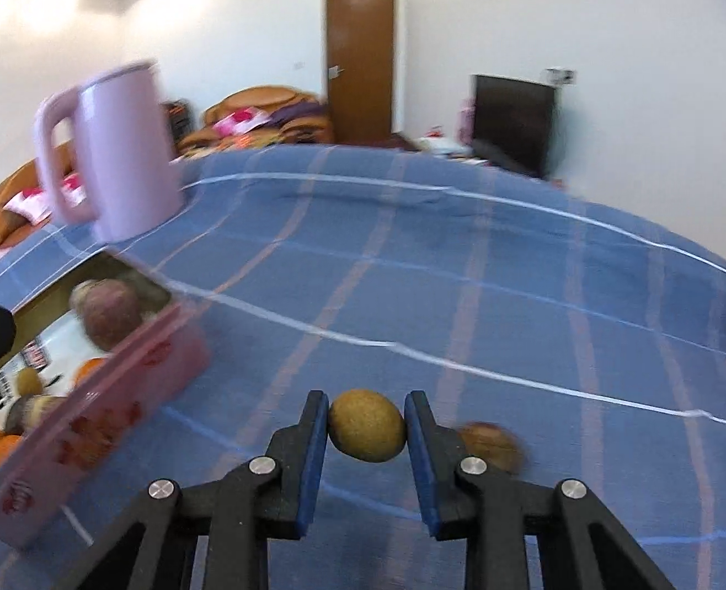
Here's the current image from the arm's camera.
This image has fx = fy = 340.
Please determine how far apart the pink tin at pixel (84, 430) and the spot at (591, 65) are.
About 67.0 inches.
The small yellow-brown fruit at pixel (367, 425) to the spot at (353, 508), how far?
About 2.1 inches.
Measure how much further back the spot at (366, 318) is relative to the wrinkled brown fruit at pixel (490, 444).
About 3.8 inches.
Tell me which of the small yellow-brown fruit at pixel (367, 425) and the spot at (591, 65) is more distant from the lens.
The spot at (591, 65).
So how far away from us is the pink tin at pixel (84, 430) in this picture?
About 4.6 inches.
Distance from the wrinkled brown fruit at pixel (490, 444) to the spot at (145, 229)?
About 16.5 inches.
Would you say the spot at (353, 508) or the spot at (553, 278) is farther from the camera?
The spot at (553, 278).
